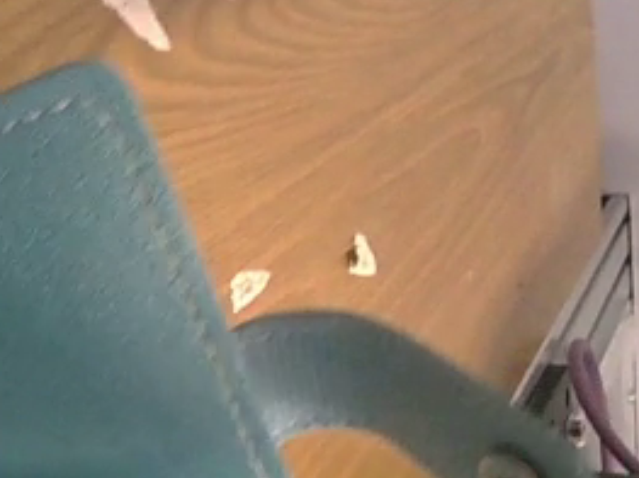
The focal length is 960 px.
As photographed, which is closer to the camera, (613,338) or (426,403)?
(426,403)

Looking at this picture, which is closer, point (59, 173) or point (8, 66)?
point (59, 173)

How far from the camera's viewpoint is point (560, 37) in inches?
19.63

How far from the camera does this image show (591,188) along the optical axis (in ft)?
1.88

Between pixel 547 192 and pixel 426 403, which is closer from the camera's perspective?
pixel 426 403

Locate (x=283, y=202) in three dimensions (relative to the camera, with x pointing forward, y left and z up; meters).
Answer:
(0.245, 0.010, 0.009)

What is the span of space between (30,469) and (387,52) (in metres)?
0.23

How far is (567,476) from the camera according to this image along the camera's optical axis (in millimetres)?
110

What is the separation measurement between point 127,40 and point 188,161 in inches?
1.19

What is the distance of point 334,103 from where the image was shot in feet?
0.89

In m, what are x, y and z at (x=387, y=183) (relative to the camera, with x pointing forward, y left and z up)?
(0.306, -0.020, 0.017)

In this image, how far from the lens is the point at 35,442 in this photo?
100mm

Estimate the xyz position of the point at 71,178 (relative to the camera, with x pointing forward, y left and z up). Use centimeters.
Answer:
(9.3, 2.4, 0.6)

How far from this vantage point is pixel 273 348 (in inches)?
4.60

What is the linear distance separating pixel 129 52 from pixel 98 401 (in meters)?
0.10

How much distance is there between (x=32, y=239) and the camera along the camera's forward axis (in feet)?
0.31

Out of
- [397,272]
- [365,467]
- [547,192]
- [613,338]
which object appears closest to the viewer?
[365,467]

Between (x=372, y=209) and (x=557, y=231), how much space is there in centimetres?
23.2

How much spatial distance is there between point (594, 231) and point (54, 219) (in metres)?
0.52

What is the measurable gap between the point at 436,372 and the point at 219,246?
0.11 m

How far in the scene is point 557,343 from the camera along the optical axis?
0.51m

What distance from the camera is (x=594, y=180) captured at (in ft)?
1.90

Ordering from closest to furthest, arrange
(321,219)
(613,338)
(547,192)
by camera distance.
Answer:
(321,219) < (547,192) < (613,338)
